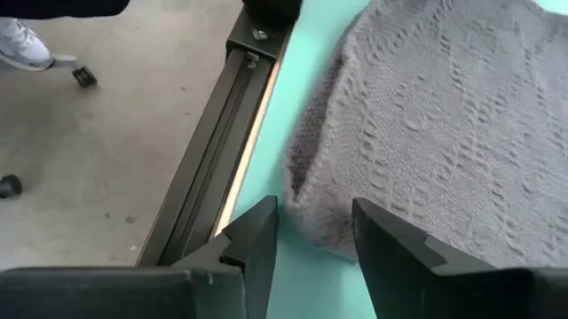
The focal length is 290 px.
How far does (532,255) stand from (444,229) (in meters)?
0.047

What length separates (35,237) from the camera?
0.676 meters

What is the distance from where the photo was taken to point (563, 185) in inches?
5.90

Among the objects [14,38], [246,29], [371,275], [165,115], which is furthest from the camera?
[165,115]

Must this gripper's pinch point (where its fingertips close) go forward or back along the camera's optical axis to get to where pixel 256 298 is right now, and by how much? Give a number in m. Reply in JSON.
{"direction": "back", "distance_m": 0.040}

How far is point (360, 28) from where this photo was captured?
14.5 centimetres

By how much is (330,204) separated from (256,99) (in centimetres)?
5.5

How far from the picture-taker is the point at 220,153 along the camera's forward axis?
113 millimetres

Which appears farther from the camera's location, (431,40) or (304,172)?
(431,40)

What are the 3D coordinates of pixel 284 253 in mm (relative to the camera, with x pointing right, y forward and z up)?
(0, 104, -34)

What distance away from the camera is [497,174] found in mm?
141

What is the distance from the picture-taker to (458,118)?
0.149 metres

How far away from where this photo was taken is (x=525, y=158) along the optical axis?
0.495 feet

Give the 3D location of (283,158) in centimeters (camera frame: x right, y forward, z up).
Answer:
(0.0, 11.6, 0.1)

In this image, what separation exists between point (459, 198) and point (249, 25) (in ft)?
0.411

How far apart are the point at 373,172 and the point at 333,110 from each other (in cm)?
3.2

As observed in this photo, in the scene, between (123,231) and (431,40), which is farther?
(123,231)

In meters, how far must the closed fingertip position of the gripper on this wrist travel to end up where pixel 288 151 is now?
0.025

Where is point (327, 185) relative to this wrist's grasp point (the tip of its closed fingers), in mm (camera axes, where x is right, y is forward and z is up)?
(6, 3, 9)

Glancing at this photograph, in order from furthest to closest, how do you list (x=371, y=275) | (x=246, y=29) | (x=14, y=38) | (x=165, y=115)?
(x=165, y=115) > (x=14, y=38) > (x=246, y=29) > (x=371, y=275)

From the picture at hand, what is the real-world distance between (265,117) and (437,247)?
0.267 feet

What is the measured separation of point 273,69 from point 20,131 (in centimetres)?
92.5

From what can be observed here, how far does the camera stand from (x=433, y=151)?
136 millimetres

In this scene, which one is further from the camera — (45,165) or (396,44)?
(45,165)

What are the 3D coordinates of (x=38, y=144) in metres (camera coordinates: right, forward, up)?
(-0.650, 0.747, 0.041)

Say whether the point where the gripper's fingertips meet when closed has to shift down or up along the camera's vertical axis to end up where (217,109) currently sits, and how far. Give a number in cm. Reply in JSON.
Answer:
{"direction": "up", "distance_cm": 4.0}

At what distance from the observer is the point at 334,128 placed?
0.121 metres
